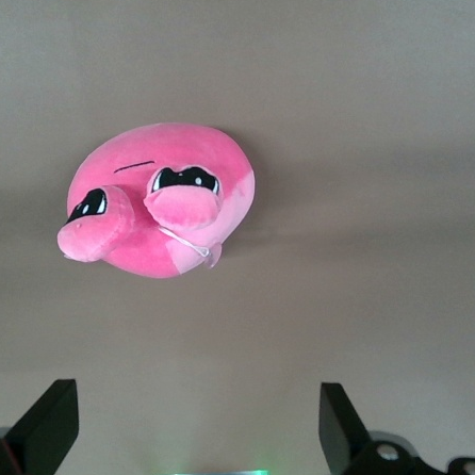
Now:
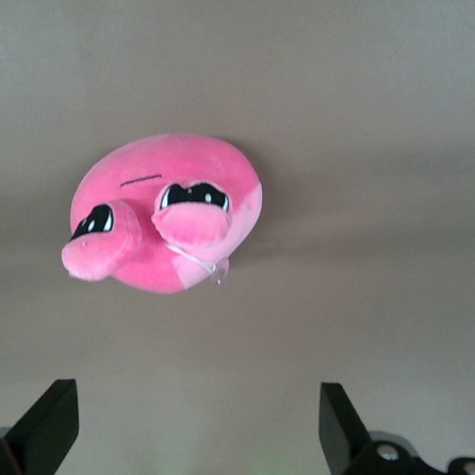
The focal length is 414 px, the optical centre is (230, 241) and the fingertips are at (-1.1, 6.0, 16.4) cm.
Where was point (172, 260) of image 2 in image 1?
[165, 244]
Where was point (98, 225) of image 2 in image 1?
[92, 208]
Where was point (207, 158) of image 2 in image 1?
[199, 145]
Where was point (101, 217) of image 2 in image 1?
[95, 201]
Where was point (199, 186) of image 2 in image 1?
[190, 170]
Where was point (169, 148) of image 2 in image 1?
[162, 135]
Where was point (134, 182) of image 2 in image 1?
[128, 168]
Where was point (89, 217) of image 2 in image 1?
[84, 201]
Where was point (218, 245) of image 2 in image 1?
[209, 227]
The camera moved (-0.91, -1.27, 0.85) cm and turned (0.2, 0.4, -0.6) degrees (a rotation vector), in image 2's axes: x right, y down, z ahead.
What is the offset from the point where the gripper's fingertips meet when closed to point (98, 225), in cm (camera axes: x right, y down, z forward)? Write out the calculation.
In image 1: (92, 208)
Lens distortion: small
With the camera's turn undone = (92, 208) rotated by (-0.2, -0.4, 0.6) degrees = (89, 208)
Disparity in y = 208 - 225 = -17 px
Pixels from centre = 208 - 241 = -33 px
Depth = (focal length * move down - pixels from centre * move ahead) / disparity = (414 * (-1.27) - (-33) * 0.85) / (-17) = (-525.78 - (-28.05)) / (-17) = -497.73 / (-17) = 29.3 cm
Right of the camera = (x - centre x) * depth / focal length = (98 - 230) * 29.3 / 414 = -9.3 cm
Down from the camera = (y - centre y) * depth / focal length = (225 - 241) * 29.3 / 414 = -1.1 cm
Offset = (right, down, depth) - fingertips = (-9.3, -1.1, 29.3) - (-1.1, 6.0, 16.4) = (-8.2, -7.1, 12.9) cm
Between the fingers? no
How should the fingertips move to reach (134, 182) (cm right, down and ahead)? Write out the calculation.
In image 1: (128, 168)
Lens distortion: small
With the camera's turn undone = (128, 168) rotated by (-0.2, -0.4, 0.6) degrees = (126, 168)
Disparity in y = 168 - 182 = -14 px
Pixels from centre = 168 - 241 = -73 px
Depth = (focal length * move down - pixels from centre * move ahead) / disparity = (414 * (-1.27) - (-73) * 0.85) / (-14) = (-525.78 - (-62.05)) / (-14) = -463.73 / (-14) = 33.1 cm
Right of the camera = (x - centre x) * depth / focal length = (134 - 230) * 33.1 / 414 = -7.7 cm
Down from the camera = (y - centre y) * depth / focal length = (182 - 241) * 33.1 / 414 = -4.7 cm
Offset = (right, down, depth) - fingertips = (-7.7, -4.7, 33.1) - (-1.1, 6.0, 16.4) = (-6.6, -10.7, 16.7) cm
Between the fingers? no
